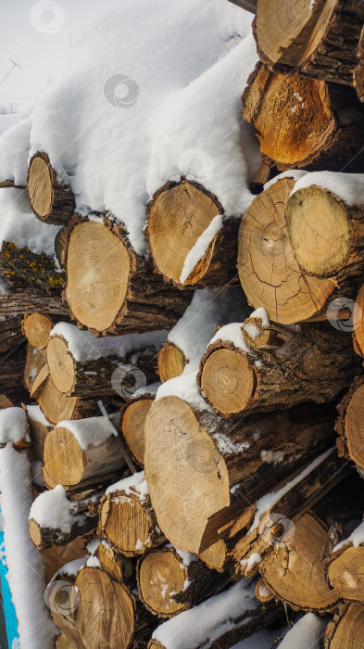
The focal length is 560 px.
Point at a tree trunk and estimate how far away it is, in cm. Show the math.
Position in the image: (221, 463)
Opposite edges: (151, 492), (332, 416)
Apparent size = √((332 - 151)² + (492 - 416)²) = 196 px
True size ≈ 40.0 cm
Distance from the camera = focal length × true size / apparent size = 560 × 40.0 / 196 = 114.3 cm
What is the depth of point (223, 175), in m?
1.100
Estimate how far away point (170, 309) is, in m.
1.427
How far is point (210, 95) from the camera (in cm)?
117.7
